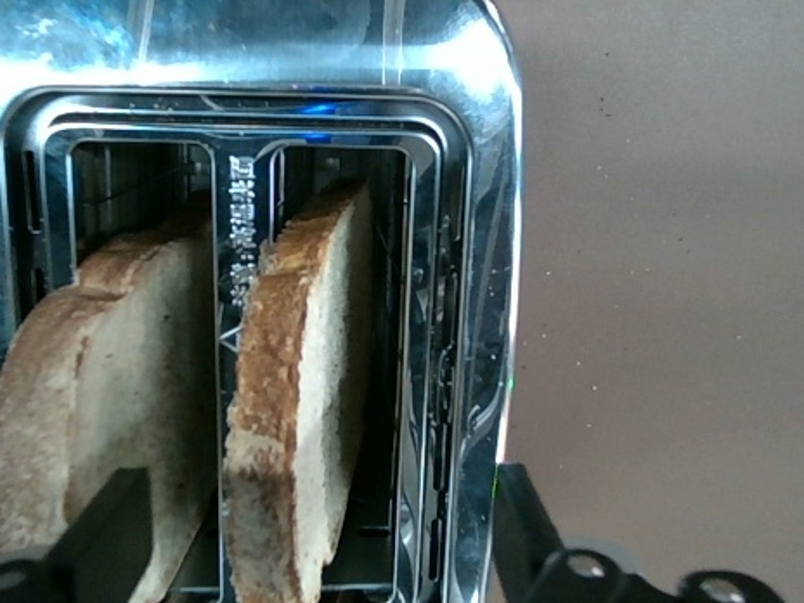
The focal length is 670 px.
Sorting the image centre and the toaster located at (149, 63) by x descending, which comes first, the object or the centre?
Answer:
the centre
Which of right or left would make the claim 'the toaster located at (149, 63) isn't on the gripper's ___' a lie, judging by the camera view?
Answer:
left
